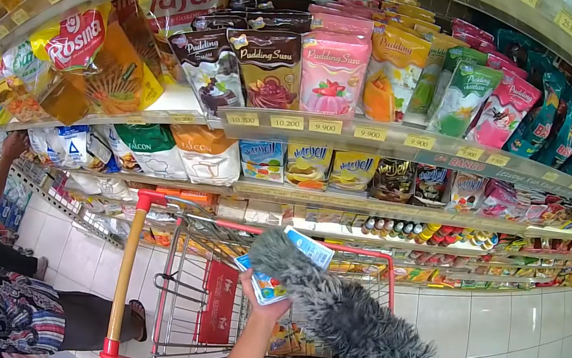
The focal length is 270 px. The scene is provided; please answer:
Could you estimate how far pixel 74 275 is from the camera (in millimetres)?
1453

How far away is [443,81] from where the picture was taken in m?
0.36

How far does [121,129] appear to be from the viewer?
0.53m

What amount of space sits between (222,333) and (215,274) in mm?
197

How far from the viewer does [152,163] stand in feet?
1.96

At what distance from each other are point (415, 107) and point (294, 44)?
27.1 centimetres

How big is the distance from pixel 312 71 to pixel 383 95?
0.13m

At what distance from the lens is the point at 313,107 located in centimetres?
39.5

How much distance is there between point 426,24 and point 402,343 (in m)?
0.52

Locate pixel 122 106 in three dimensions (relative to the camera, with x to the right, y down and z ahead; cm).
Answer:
(-30.3, -14.0, 42.6)

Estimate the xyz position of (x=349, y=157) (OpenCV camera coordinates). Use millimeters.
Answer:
(137, -47, 574)

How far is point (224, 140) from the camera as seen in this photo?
544mm

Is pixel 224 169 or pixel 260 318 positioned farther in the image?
pixel 224 169

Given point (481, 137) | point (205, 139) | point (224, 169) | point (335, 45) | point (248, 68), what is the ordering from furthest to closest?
point (224, 169), point (205, 139), point (481, 137), point (248, 68), point (335, 45)

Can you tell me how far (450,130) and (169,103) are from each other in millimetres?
520

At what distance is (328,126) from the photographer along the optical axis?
41.4 cm

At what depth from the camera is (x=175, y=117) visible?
466 mm

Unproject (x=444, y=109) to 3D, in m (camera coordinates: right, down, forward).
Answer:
(0.251, -0.112, 0.363)

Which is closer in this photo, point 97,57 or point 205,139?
point 97,57

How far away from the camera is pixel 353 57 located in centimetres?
31.3

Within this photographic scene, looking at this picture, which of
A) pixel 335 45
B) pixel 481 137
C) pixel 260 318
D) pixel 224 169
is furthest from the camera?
pixel 224 169

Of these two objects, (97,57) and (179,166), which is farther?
(179,166)

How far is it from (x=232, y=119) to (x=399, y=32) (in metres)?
0.29
